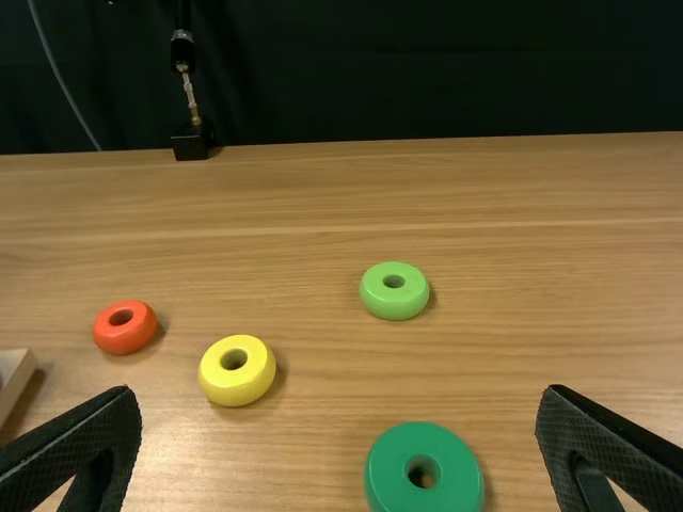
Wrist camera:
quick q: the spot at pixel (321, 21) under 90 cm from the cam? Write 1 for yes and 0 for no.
1
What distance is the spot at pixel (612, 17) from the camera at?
~54.9 cm.
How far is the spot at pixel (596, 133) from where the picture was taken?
~63.1 cm.
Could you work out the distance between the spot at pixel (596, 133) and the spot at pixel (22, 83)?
~90.5 cm.
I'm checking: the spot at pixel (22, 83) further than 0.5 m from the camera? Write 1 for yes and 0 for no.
1
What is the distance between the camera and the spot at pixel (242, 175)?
~52.8 cm.
